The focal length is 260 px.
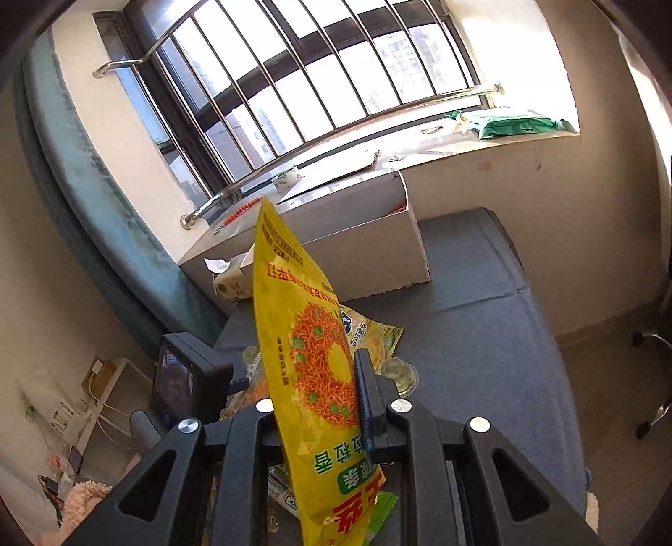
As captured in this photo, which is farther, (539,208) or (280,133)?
(280,133)

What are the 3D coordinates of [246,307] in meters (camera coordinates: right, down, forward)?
(-0.189, 0.037, 0.558)

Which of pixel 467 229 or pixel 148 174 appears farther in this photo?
pixel 148 174

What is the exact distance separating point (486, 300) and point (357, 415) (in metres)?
0.28

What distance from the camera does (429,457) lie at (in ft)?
0.17

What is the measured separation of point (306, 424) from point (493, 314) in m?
0.29

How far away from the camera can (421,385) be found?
253 millimetres

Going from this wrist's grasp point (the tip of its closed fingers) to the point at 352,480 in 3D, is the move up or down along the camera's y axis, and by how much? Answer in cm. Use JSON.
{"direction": "down", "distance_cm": 3.1}

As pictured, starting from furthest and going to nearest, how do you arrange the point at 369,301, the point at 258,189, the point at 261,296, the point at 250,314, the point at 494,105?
the point at 258,189, the point at 494,105, the point at 250,314, the point at 369,301, the point at 261,296

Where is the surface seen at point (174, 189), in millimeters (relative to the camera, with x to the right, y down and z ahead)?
(-615, -398, 825)

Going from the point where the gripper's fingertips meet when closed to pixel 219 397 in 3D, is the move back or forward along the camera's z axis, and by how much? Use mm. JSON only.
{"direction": "forward", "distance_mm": 38}

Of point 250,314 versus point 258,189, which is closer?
point 250,314

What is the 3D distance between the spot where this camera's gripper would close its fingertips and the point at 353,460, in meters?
0.06

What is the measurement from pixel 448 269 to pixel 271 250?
13.49 inches

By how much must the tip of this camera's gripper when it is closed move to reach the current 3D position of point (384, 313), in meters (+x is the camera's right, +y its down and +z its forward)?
(0.074, -0.004, 0.230)

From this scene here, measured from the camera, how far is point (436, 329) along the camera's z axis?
29.7 centimetres

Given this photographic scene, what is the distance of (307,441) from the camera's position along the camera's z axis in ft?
0.21

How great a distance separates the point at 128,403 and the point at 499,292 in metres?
1.27

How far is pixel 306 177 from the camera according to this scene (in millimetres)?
755

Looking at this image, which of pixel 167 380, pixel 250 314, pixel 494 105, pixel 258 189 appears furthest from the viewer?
pixel 258 189

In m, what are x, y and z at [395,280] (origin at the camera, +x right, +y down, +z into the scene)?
(0.095, -0.015, 0.372)

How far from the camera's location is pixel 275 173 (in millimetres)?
1060

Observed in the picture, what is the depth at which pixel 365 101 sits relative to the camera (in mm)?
702

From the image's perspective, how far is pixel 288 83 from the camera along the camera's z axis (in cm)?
69.7

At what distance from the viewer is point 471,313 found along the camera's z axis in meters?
0.29

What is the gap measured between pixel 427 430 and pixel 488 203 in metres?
0.53

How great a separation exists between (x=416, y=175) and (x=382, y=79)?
51.7 cm
